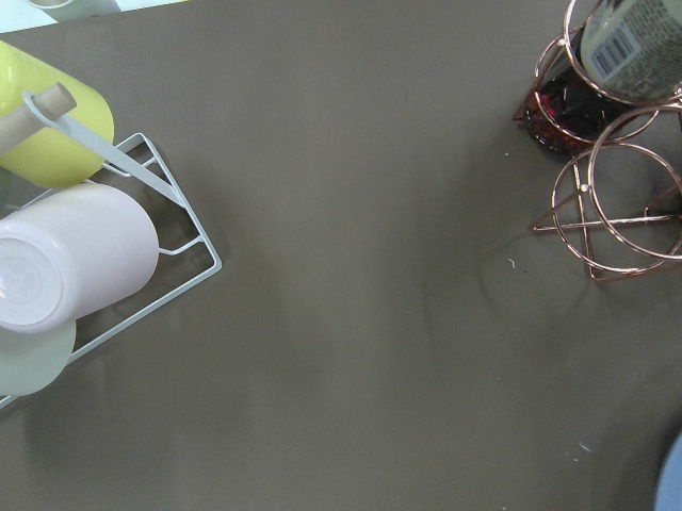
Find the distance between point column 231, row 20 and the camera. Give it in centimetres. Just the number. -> 42.5
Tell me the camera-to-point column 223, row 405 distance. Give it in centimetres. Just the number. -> 38.0
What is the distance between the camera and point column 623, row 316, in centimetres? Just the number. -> 36.7
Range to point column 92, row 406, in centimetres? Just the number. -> 38.7
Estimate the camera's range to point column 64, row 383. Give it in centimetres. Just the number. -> 39.2
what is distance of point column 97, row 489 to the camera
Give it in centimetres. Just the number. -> 37.8
